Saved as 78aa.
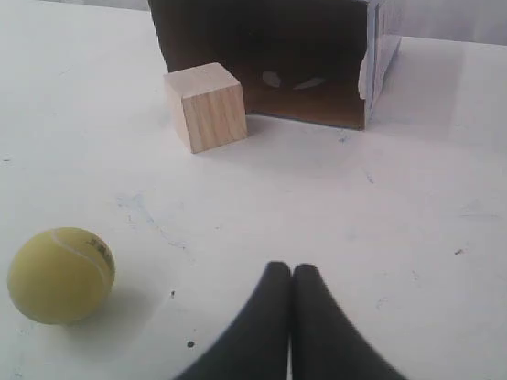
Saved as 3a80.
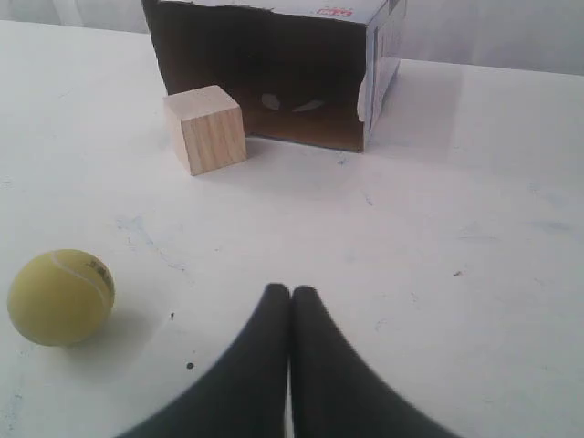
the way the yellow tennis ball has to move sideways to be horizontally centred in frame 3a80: right.
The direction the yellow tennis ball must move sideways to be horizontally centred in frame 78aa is right.
